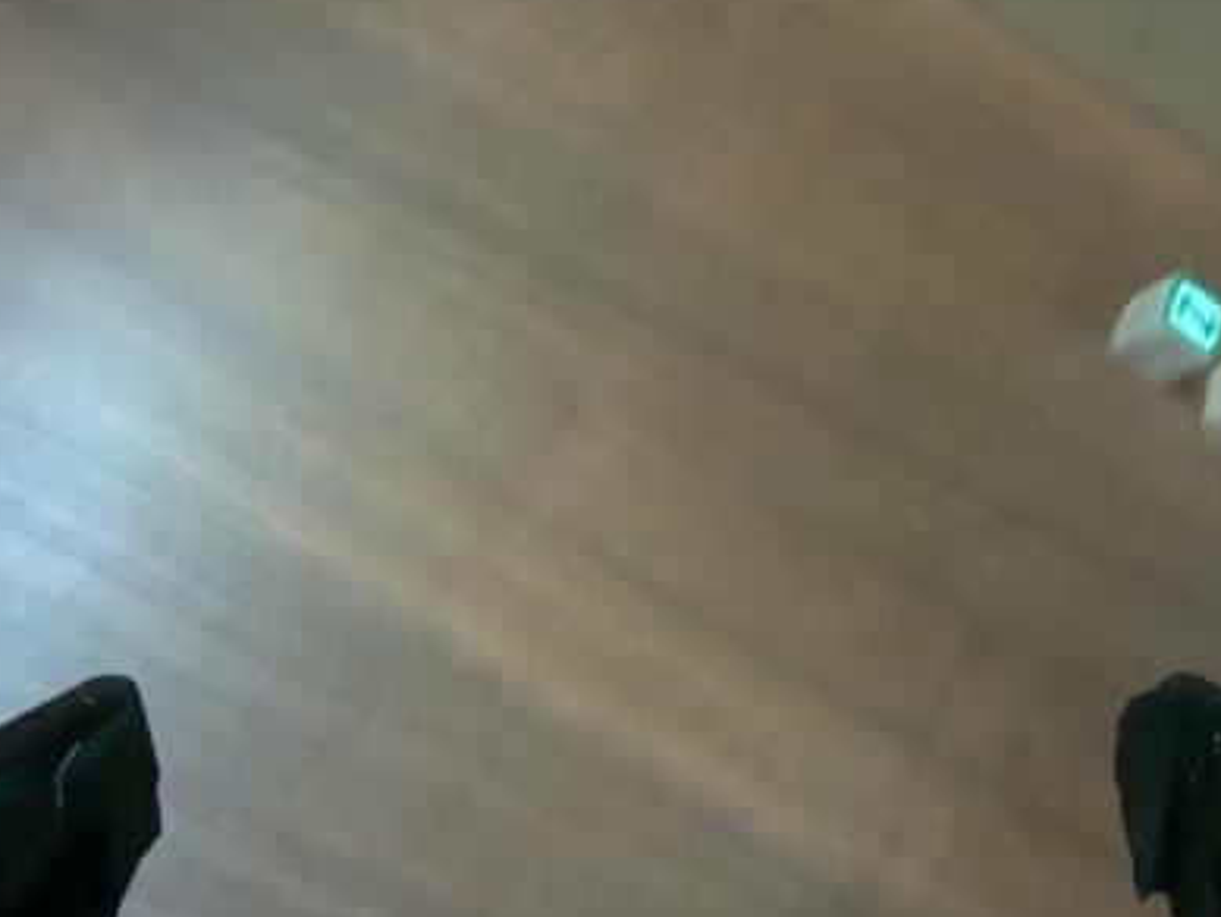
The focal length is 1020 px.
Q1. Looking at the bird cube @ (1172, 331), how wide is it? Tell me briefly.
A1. The real width of the bird cube @ (1172, 331) is roughly 0.043 meters.

